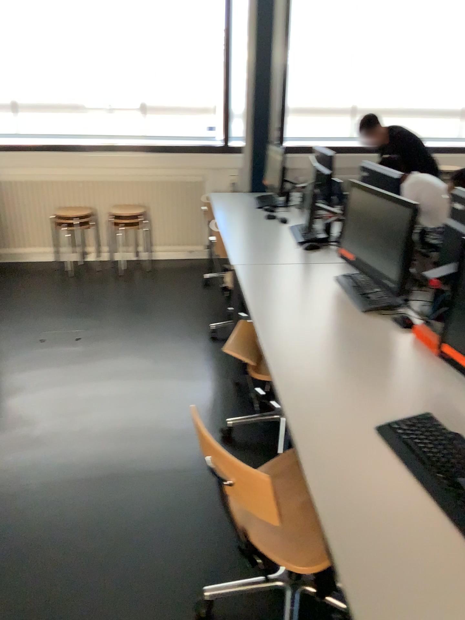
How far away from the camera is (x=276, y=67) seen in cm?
452

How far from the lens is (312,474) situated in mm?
1283

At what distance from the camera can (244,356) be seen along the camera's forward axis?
245cm

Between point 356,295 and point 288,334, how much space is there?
1.82 ft

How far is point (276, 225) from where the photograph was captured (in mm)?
3693

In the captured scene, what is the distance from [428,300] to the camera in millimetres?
2273

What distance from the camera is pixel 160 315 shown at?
395 centimetres

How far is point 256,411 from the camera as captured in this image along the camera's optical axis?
2777 millimetres

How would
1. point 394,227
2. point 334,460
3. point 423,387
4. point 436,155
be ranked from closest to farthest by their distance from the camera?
point 334,460
point 423,387
point 394,227
point 436,155

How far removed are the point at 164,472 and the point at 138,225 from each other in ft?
9.80

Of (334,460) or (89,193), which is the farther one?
(89,193)

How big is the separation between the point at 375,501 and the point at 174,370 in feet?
6.91

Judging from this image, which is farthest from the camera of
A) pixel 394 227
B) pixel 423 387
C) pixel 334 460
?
pixel 394 227

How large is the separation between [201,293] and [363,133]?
6.41 ft

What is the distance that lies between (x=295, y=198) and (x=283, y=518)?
10.7ft

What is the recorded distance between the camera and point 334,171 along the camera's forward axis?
4562mm

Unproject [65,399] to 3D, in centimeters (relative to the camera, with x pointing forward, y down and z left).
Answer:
(284, 53, 92)

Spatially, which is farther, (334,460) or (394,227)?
(394,227)

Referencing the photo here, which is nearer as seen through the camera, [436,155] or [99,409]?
[99,409]

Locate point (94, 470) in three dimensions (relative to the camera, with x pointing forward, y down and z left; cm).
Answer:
(232, 75, 62)

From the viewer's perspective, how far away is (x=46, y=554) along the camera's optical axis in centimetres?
189

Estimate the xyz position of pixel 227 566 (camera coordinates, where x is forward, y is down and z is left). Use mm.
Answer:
(1853, 948, 14)

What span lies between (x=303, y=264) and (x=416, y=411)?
144 centimetres
